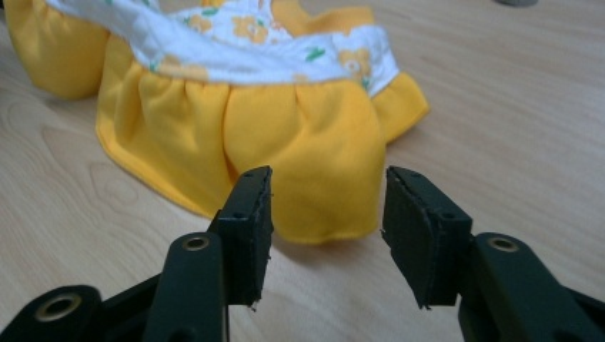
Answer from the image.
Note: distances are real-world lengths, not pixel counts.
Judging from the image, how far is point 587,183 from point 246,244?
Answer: About 20.2 cm, straight-line.
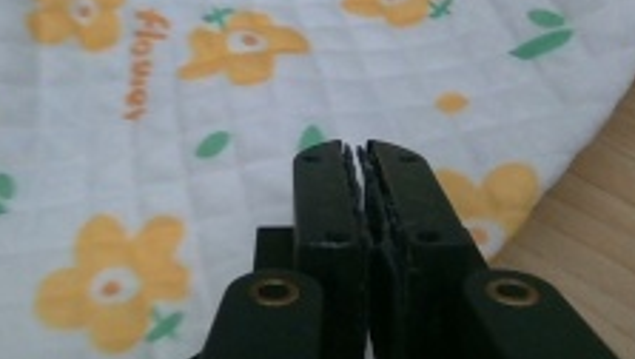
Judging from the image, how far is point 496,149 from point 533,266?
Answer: About 3.7 cm, straight-line.
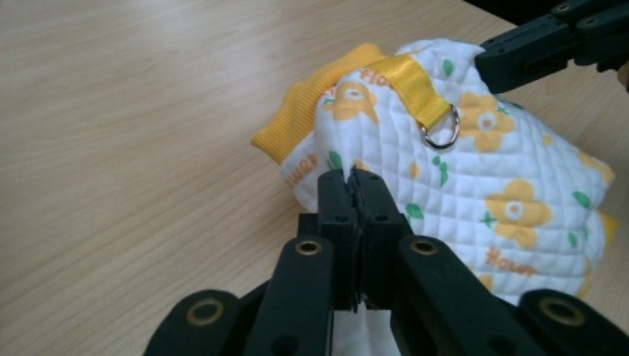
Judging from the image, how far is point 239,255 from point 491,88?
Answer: About 17.0 cm, straight-line.
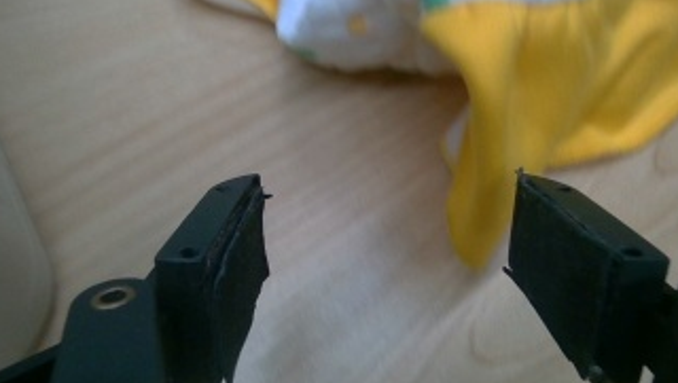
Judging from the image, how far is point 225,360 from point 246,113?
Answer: About 12.0 cm, straight-line.
